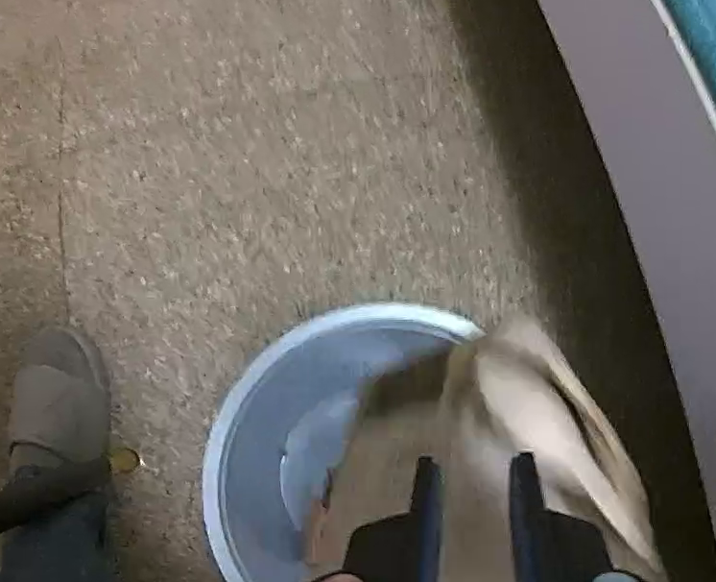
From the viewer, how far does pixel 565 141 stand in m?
0.726

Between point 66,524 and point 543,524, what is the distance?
458mm

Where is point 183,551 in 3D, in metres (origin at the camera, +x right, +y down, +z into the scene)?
(-0.199, 0.274, 0.579)

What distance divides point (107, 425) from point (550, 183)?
0.599 meters

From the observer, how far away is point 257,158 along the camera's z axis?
0.697 metres

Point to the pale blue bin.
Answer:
[310,444]

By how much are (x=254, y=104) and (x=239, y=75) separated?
53mm

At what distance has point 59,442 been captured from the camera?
0.528 m

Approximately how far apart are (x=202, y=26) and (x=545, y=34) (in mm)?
487

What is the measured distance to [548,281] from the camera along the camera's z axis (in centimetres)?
67.4

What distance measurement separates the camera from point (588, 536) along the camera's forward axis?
0.083m

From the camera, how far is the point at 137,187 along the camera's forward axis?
68.1cm

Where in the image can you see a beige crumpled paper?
(542, 415)

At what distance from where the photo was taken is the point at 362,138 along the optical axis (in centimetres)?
71.1

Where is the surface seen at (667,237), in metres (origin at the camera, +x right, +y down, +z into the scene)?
(0.204, -0.038, 0.355)

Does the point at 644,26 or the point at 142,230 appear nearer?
the point at 644,26

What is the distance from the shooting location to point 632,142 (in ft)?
1.228

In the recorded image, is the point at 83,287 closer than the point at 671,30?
No

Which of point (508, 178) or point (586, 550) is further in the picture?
point (508, 178)
